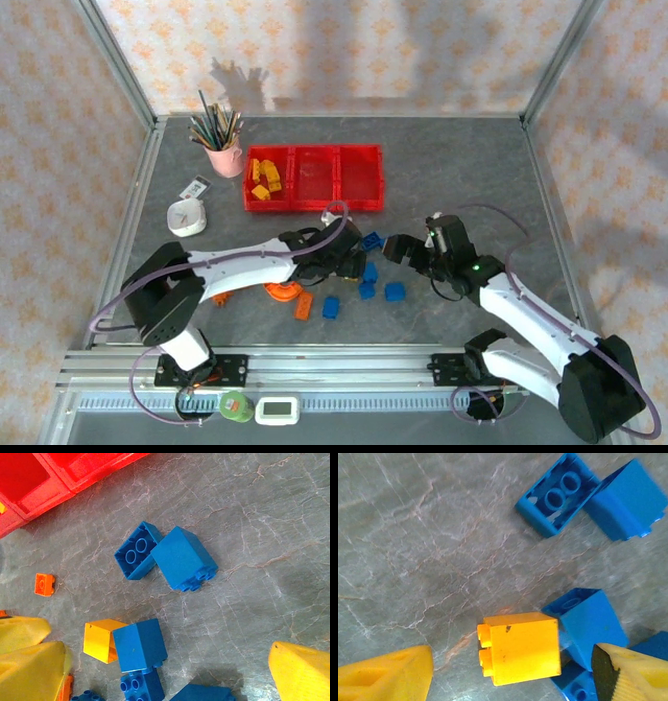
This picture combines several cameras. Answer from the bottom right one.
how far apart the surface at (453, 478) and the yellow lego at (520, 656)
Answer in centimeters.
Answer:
Roughly 11.8cm.
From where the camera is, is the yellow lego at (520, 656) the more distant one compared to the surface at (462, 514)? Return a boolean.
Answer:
False
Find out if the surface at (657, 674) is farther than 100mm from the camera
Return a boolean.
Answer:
False
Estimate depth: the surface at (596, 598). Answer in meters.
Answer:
Roughly 0.134m.
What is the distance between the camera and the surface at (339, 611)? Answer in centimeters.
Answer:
Roughly 13.4cm.
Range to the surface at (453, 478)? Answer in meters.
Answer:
Roughly 0.149m.
